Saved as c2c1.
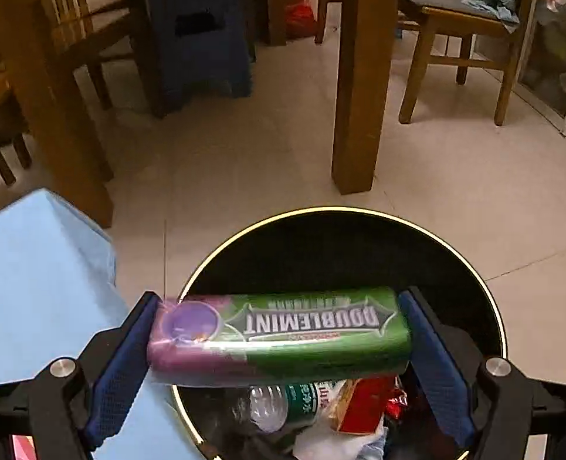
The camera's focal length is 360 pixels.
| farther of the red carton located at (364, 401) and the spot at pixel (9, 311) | the red carton located at (364, 401) |
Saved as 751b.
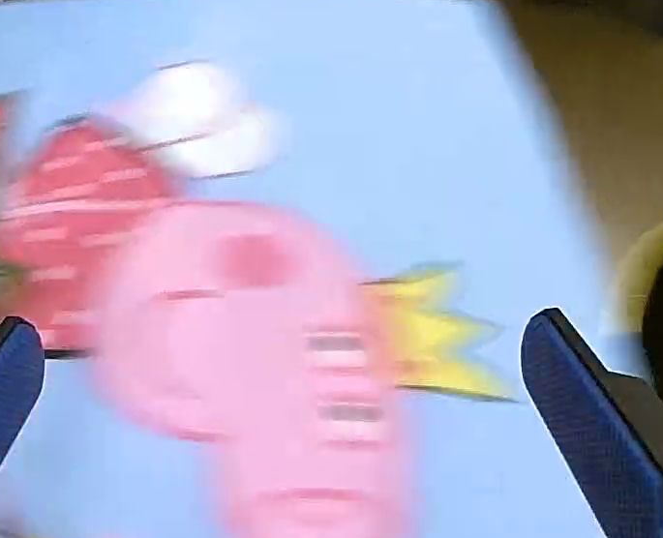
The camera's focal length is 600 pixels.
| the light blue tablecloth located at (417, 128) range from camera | 0.273 m |
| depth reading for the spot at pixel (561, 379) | 0.096 m |
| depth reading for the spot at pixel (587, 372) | 0.089 m |
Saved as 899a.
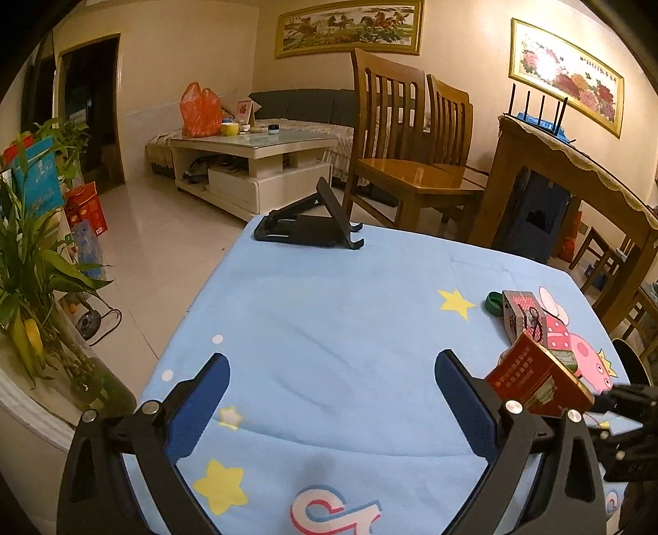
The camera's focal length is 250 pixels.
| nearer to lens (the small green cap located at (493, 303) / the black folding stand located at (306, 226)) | the small green cap |
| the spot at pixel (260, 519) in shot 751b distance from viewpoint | 0.166 m |
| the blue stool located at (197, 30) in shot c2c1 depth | 1.152 m |
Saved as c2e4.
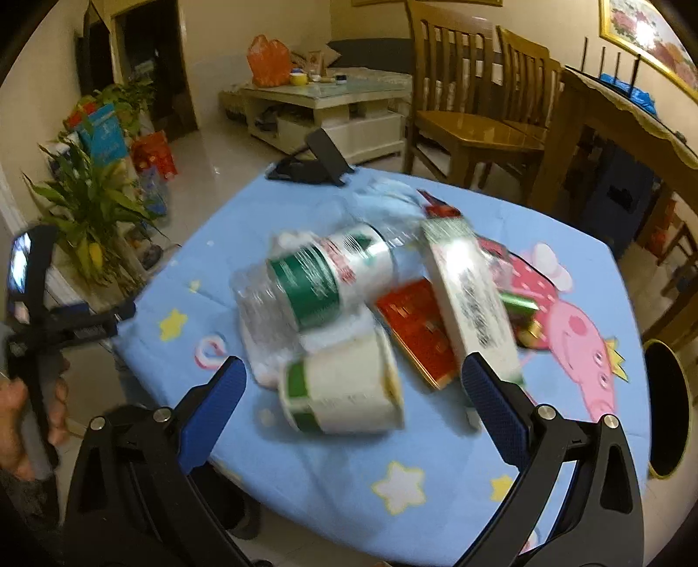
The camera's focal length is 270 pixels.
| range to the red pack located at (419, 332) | 0.221 m |
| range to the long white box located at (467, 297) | 0.192 m |
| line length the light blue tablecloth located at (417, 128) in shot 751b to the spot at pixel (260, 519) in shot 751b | 0.186 m |
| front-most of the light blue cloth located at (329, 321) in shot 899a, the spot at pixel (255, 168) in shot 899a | the light blue cloth located at (329, 321) in shot 899a |
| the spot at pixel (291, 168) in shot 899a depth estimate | 1.274 m |
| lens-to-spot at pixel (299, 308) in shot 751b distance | 0.213 m |
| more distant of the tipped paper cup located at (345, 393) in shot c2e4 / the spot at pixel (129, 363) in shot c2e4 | the spot at pixel (129, 363) in shot c2e4 |
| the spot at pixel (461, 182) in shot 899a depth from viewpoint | 0.877 m |
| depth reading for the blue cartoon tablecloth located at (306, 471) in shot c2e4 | 0.159 m |
